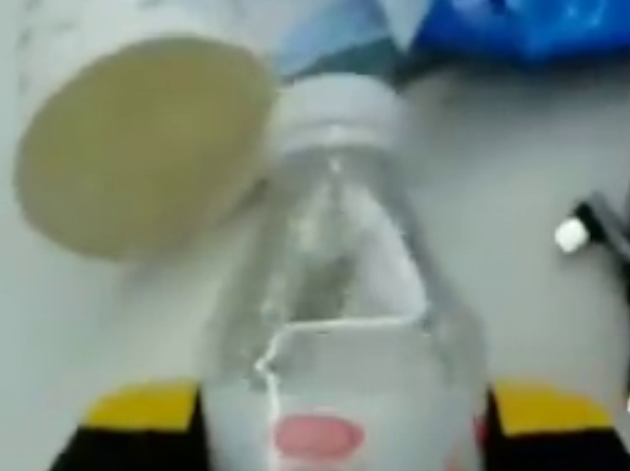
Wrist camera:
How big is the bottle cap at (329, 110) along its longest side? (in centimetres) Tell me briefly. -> Taking its longest dimension, the bottle cap at (329, 110) measures about 3.0cm.
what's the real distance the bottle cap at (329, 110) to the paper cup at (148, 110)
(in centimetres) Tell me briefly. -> The 3D distance between the bottle cap at (329, 110) and the paper cup at (148, 110) comes to 4.2cm.
